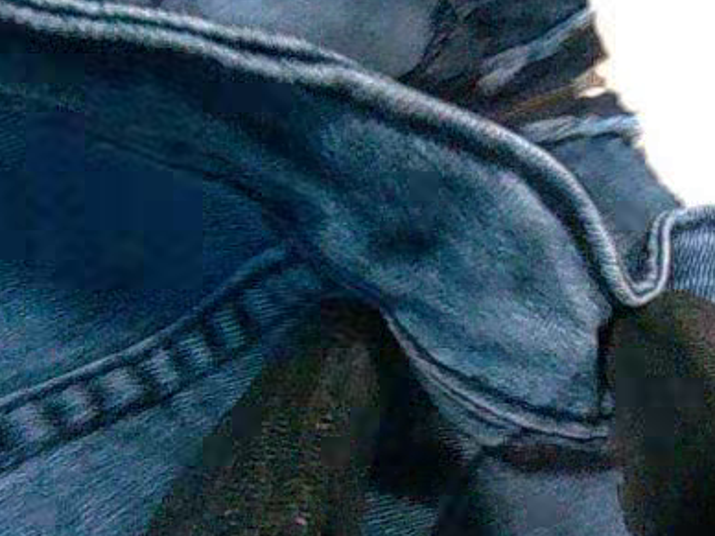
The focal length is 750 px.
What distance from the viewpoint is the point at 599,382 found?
0.299 feet

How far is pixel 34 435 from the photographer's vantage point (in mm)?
100

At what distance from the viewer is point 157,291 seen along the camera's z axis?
0.348 ft

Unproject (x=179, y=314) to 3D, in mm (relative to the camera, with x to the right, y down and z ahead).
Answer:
(-24, 6, 106)

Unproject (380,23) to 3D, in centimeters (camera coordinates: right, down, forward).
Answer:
(0.5, -4.7, 13.9)

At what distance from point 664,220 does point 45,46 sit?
0.270 feet

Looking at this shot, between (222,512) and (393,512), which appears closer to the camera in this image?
(222,512)

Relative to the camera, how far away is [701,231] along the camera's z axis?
10.6cm

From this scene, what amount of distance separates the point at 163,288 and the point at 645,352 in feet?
0.213

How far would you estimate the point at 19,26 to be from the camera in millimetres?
78

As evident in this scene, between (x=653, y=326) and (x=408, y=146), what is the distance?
35 millimetres

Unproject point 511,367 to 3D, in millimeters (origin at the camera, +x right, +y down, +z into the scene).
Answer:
(19, 13, 91)

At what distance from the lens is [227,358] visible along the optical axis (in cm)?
10.4

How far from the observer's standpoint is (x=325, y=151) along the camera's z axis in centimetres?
8.4

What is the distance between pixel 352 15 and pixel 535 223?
0.235 ft

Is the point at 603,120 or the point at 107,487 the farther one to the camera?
the point at 603,120

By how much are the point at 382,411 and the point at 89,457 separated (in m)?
0.041

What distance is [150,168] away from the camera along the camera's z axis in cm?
10.6

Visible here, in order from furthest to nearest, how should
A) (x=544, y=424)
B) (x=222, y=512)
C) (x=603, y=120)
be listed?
(x=603, y=120) > (x=544, y=424) > (x=222, y=512)

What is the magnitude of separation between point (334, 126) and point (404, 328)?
28mm

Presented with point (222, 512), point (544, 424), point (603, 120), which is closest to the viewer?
point (222, 512)

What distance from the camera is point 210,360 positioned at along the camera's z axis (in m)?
0.105
